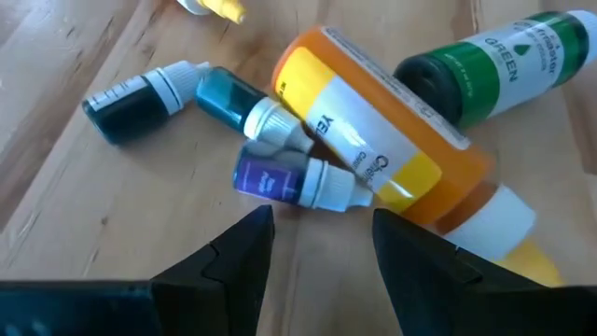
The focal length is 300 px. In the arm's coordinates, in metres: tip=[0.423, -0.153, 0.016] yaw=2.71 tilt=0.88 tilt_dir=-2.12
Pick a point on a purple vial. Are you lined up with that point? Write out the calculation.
Purple vial: pixel (291, 182)
Where the gripper would land if lowered vertically: (328, 223)
Gap right in the picture ~ -0.015 m
Gap up in the picture ~ 0.009 m
Picture right, in the arm's axes = (cos(yaw), sin(yaw)) = (cos(2.71), sin(2.71)) = (-0.908, 0.418)
Picture up, in the arm's axes = (-sin(yaw), cos(yaw)) = (-0.418, -0.908)
Move = gap right * picture right + gap up * picture up = -0.015 * (-0.908, 0.418) + 0.009 * (-0.418, -0.908) = (0.010, -0.014) m
New position = tip + move = (0.423, -0.153) + (0.010, -0.014) = (0.433, -0.167) m
Length of the move = sqrt(0.010**2 + (-0.014)**2) = 0.017 m
Lined up (within 0.02 m)? 0.017 < 0.02, so yes
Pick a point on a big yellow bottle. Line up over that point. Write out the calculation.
Big yellow bottle: pixel (392, 161)
Where the gripper would land if lowered vertically: (328, 223)
Gap right in the picture ~ 0.015 m
Gap up in the picture ~ 0.010 m
Picture right, in the arm's axes = (cos(yaw), sin(yaw)) = (cos(2.71), sin(2.71)) = (-0.908, 0.418)
Picture up, in the arm's axes = (-sin(yaw), cos(yaw)) = (-0.418, -0.908)
Move = gap right * picture right + gap up * picture up = 0.015 * (-0.908, 0.418) + 0.010 * (-0.418, -0.908) = (-0.018, -0.003) m
New position = tip + move = (0.423, -0.153) + (-0.018, -0.003) = (0.405, -0.156) m
Length of the move = sqrt((-0.018)**2 + (-0.003)**2) = 0.018 m
Already lined up (within 0.02 m)? 0.018 < 0.02, so yes
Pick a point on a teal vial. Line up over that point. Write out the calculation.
Teal vial: pixel (235, 100)
Where the gripper would land if lowered vertically: (328, 223)
Gap right in the picture ~ -0.036 m
Gap up in the picture ~ 0.041 m
Picture right, in the arm's axes = (cos(yaw), sin(yaw)) = (cos(2.71), sin(2.71)) = (-0.908, 0.418)
Picture up, in the arm's axes = (-sin(yaw), cos(yaw)) = (-0.418, -0.908)
Move = gap right * picture right + gap up * picture up = -0.036 * (-0.908, 0.418) + 0.041 * (-0.418, -0.908) = (0.016, -0.052) m
New position = tip + move = (0.423, -0.153) + (0.016, -0.052) = (0.439, -0.205) m
Length of the move = sqrt(0.016**2 + (-0.052)**2) = 0.054 m
Already lined up (within 0.02 m)? 0.054 >= 0.02, so no
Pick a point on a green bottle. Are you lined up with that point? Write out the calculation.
Green bottle: pixel (493, 63)
Where the gripper would land if lowered vertically: (328, 223)
Gap right in the picture ~ 0.057 m
Gap up in the picture ~ 0.051 m
Picture right, in the arm's axes = (cos(yaw), sin(yaw)) = (cos(2.71), sin(2.71)) = (-0.908, 0.418)
Picture up, in the arm's axes = (-sin(yaw), cos(yaw)) = (-0.418, -0.908)
Move = gap right * picture right + gap up * picture up = 0.057 * (-0.908, 0.418) + 0.051 * (-0.418, -0.908) = (-0.073, -0.022) m
New position = tip + move = (0.423, -0.153) + (-0.073, -0.022) = (0.350, -0.175) m
Length of the move = sqrt((-0.073)**2 + (-0.022)**2) = 0.076 m
Lined up (within 0.02 m)? 0.076 >= 0.02, so no
